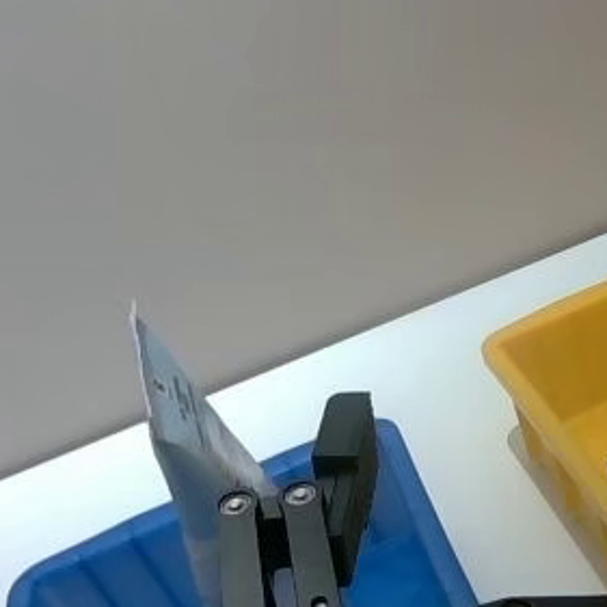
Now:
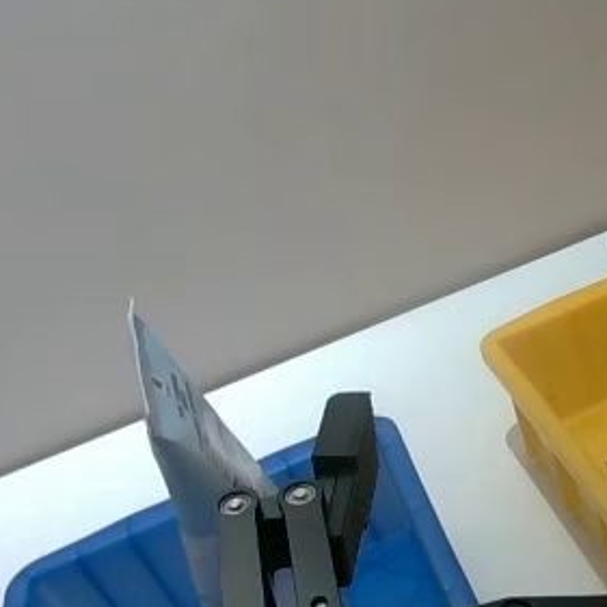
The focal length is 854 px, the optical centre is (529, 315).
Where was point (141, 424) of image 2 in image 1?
[143, 426]
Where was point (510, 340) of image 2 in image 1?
[511, 342]
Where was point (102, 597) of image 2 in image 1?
[104, 599]
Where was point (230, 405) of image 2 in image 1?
[231, 406]
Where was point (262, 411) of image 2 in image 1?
[263, 413]
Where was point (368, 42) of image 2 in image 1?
[369, 44]
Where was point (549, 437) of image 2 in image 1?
[550, 439]
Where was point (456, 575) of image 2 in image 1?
[457, 575]
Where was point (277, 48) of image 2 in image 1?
[278, 50]
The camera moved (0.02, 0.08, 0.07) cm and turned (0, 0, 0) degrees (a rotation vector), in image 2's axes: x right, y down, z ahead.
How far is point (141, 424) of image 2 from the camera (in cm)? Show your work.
Same point in image 1: (143, 426)
Lens distortion: small
Corrected for the turn = (143, 426) rotated by (0, 0, 0) degrees = (143, 426)
Parallax in x = 143 - 141 = 2 px, too small to triangulate
Depth by eye ~ 49.5 cm
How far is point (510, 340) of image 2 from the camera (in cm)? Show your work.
Same point in image 1: (511, 342)
Lens distortion: small
Corrected for the turn = (511, 342) rotated by (0, 0, 0) degrees = (511, 342)
Parallax in y = 342 - 340 = 2 px, too small to triangulate
Depth by eye ~ 38.0 cm
